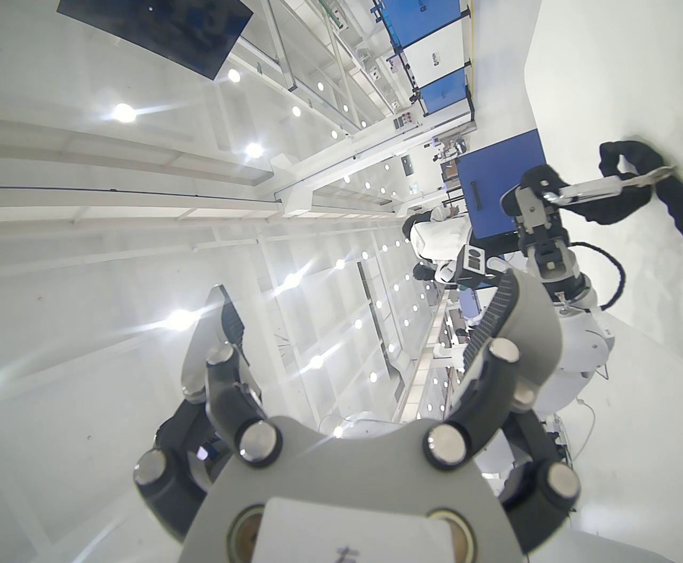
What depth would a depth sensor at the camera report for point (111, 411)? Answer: 7.8 ft.
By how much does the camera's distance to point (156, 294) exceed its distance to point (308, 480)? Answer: 9.6 ft.
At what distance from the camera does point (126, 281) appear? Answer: 9.2 ft.
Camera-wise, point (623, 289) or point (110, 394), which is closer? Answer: Point (623, 289).
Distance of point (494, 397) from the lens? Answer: 0.3 ft.
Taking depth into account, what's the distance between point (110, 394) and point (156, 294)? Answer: 3.8 ft.
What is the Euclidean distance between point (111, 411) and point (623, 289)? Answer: 12.5 ft.
